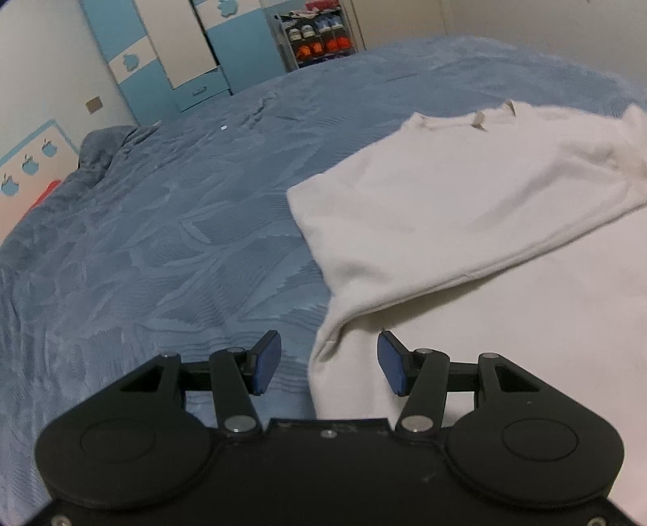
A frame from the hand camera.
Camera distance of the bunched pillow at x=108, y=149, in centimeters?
85.5 centimeters
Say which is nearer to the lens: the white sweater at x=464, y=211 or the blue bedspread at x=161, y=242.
the white sweater
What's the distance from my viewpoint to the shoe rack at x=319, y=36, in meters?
1.769 meters
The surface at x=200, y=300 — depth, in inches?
11.1 inches
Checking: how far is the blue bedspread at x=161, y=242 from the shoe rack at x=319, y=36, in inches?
85.3 inches
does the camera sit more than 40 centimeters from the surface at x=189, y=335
no
